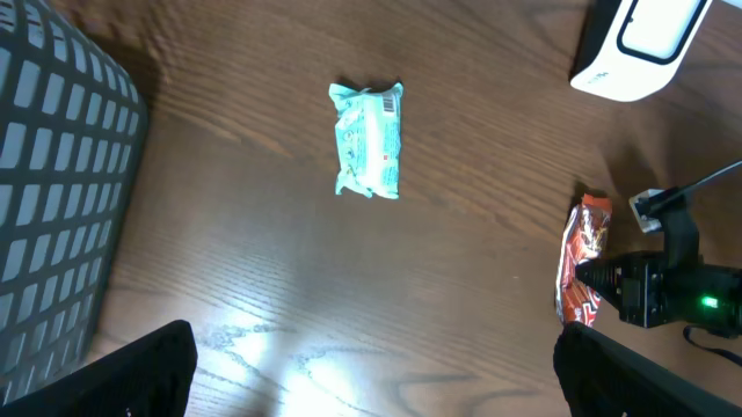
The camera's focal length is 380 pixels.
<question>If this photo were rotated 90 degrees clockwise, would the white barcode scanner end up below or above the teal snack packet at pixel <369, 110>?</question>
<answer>below</answer>
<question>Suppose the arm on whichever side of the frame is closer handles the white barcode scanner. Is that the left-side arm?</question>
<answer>no</answer>
